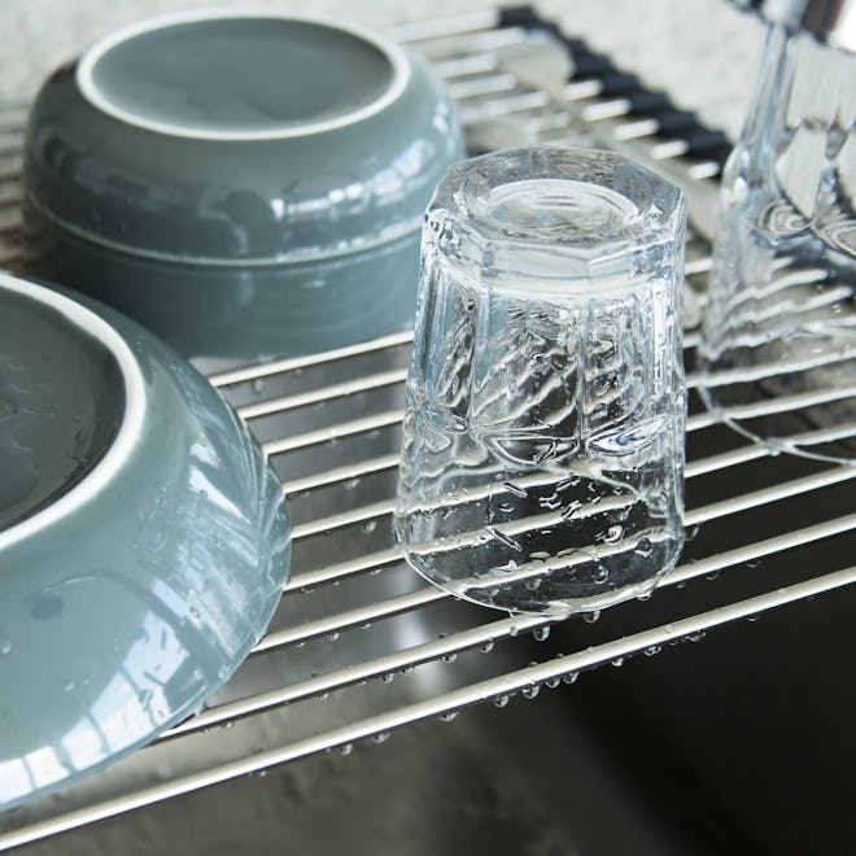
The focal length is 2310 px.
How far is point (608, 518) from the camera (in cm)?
59.3
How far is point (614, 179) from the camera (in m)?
0.581
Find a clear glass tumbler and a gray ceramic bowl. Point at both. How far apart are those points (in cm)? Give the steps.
Clear glass tumbler: pixel (546, 385), depth: about 58.5 cm
Gray ceramic bowl: pixel (239, 178), depth: about 63.8 cm
Difference across the image: about 10.1 cm
Depth difference = 63.8 - 58.5 = 5.3 cm
Distance = sqrt(difference across the image^2 + depth difference^2) = sqrt(10.1^2 + 5.3^2) = 11.4 cm
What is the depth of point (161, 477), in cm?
54.7
